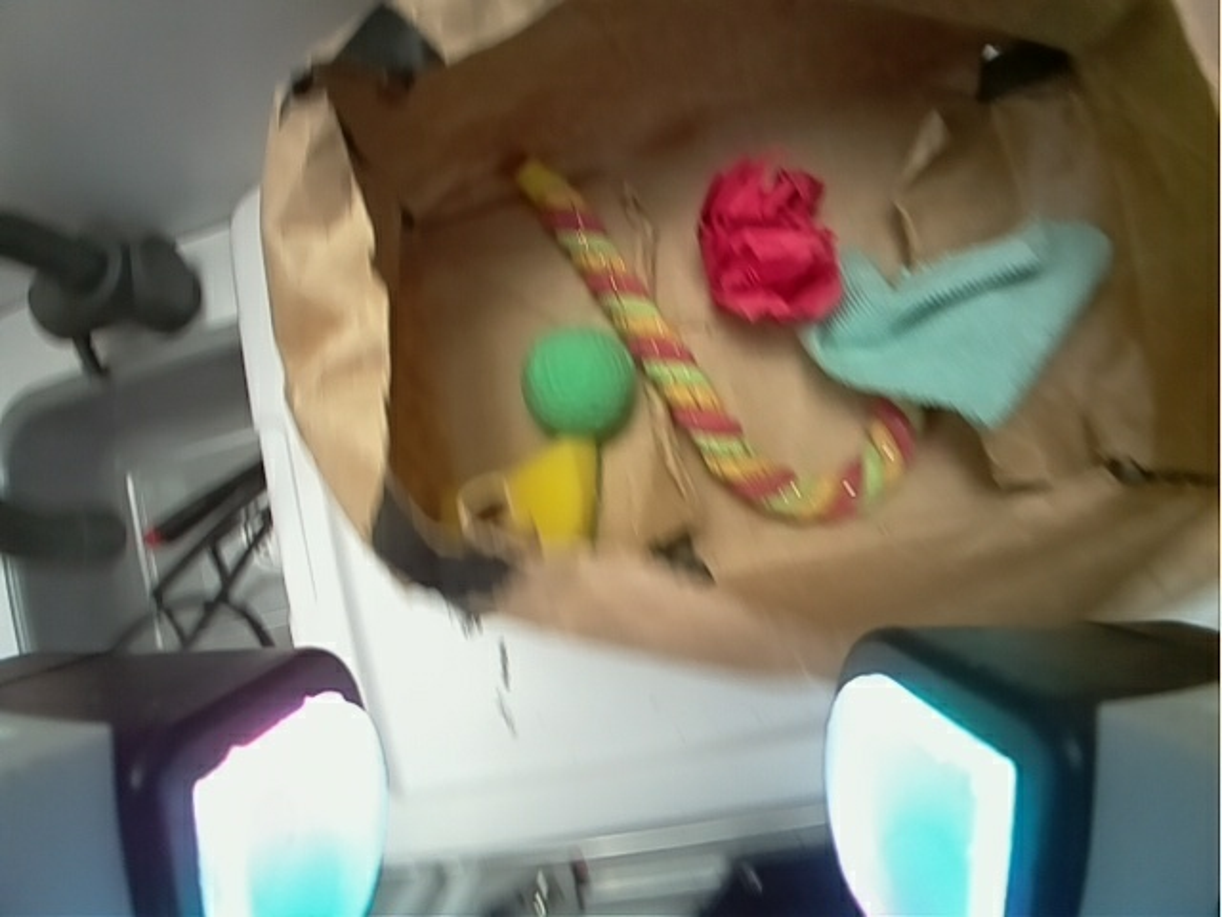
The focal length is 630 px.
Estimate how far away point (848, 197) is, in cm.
26.4
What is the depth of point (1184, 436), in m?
0.214
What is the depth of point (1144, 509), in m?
0.213
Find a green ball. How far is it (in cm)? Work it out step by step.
Location: (579, 377)
Edge pixels: (522, 373), (635, 390)
Apparent span = √((635 - 522)² + (390 - 373)²) = 114 px
Actual span ≈ 4.5 cm
Depth = focal length × actual span / apparent span = 630 × 4.5 / 114 = 24.9 cm
